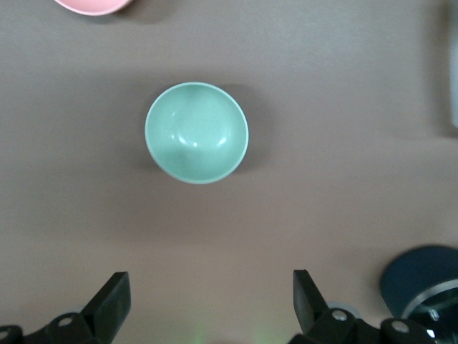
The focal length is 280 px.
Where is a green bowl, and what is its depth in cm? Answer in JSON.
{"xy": [196, 127], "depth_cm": 39.7}
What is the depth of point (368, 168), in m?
0.422
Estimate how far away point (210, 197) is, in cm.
45.8
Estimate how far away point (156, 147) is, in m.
0.383
